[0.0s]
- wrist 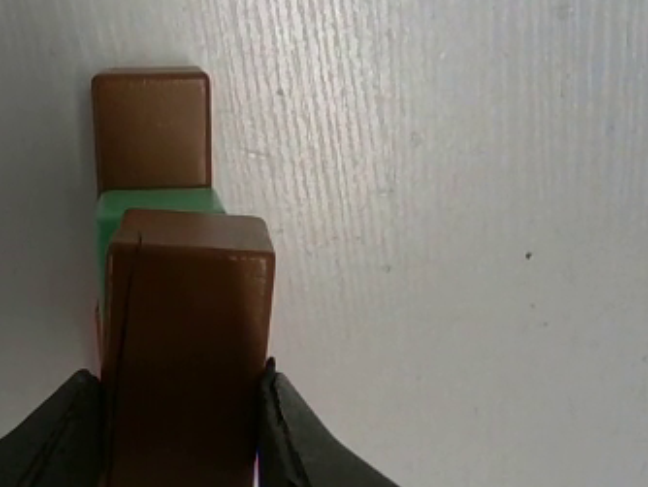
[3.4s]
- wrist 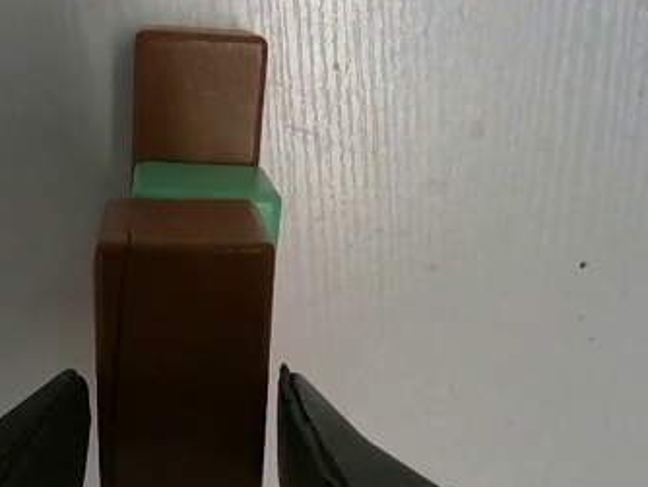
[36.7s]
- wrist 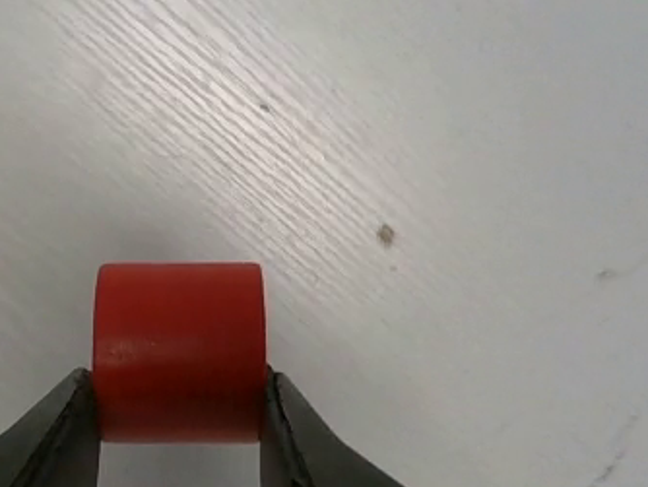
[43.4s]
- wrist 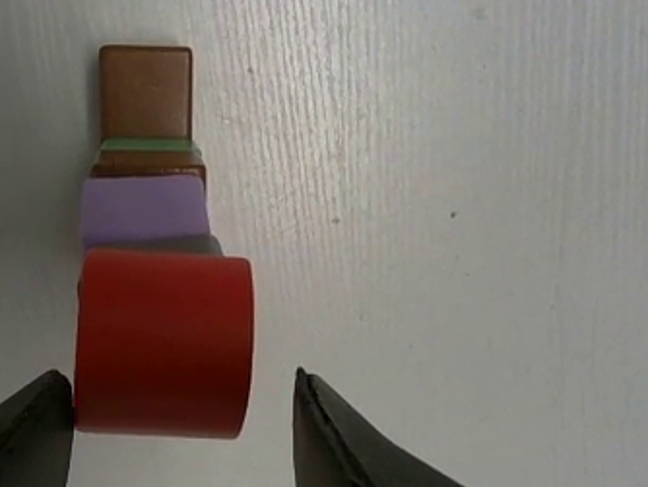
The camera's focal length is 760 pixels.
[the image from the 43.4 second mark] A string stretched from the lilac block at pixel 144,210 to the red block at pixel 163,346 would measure 6.1 cm.
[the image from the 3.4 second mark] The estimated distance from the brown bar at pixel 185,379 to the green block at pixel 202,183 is 5.1 cm.
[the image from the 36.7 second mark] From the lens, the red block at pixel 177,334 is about 13.1 cm away.
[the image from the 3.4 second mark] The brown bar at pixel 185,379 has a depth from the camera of 13.1 cm.
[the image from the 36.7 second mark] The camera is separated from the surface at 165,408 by 13.4 cm.
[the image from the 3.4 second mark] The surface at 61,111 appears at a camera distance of 19.4 cm.
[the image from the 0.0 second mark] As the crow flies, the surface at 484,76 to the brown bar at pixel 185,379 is 14.5 cm.
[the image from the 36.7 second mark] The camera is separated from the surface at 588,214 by 24.9 cm.
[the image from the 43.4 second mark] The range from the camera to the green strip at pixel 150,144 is 23.6 cm.
